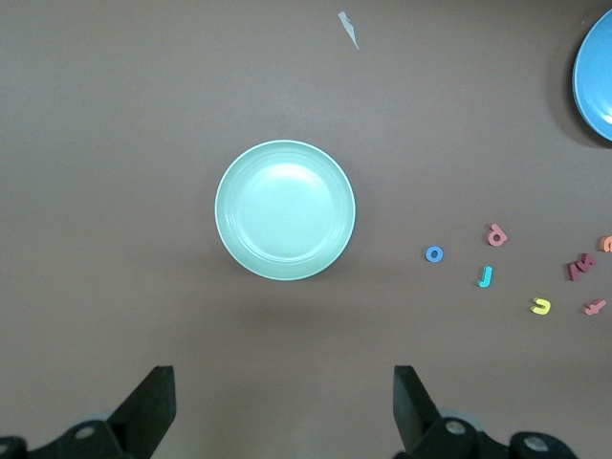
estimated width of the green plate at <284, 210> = 20 cm.
